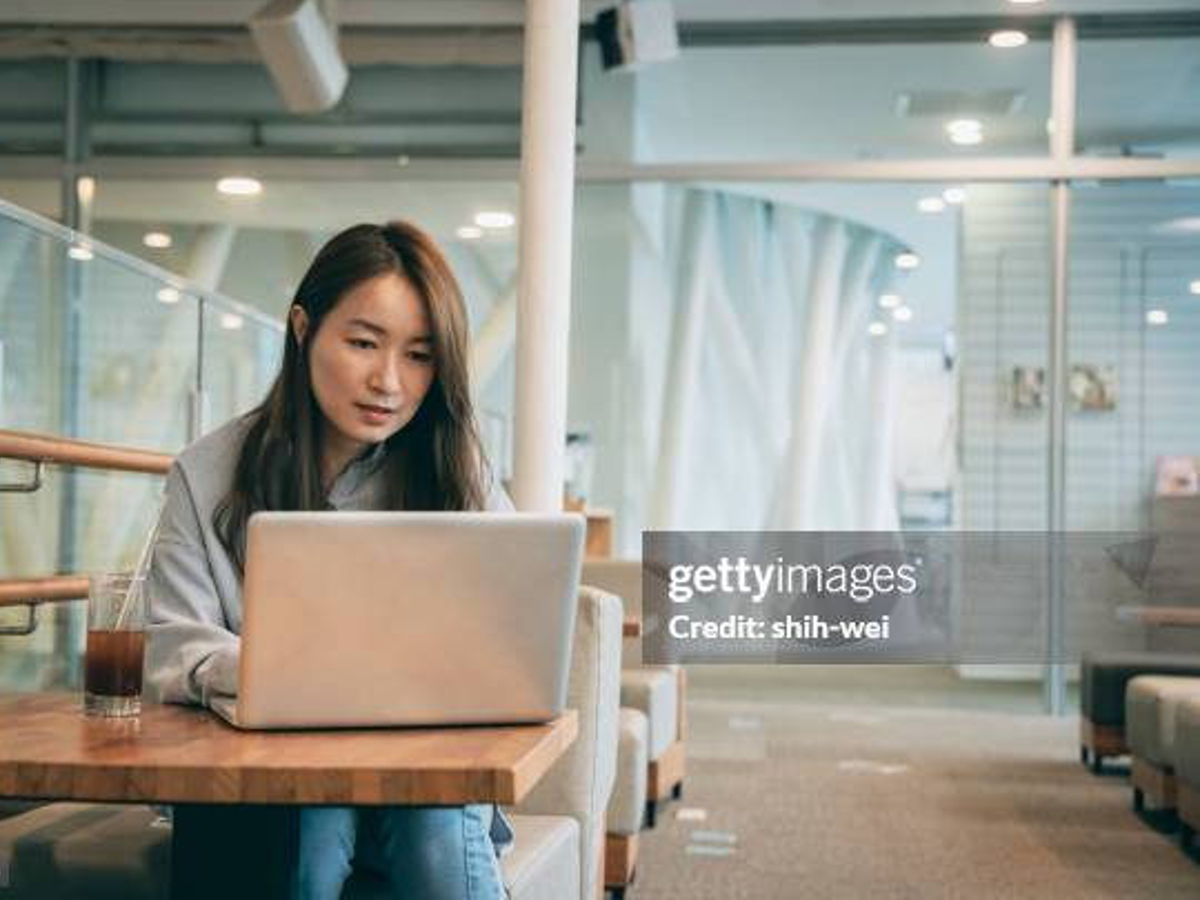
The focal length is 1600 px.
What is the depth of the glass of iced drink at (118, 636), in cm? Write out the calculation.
Edge pixels: (120, 573), (110, 715)
True size ~ 14.6 cm
Apparent size = sqrt((120 - 110)**2 + (715 - 573)**2) = 142 px
Distance = focal length * true size / apparent size = 1600 * 14.6 / 142 = 164.5 cm
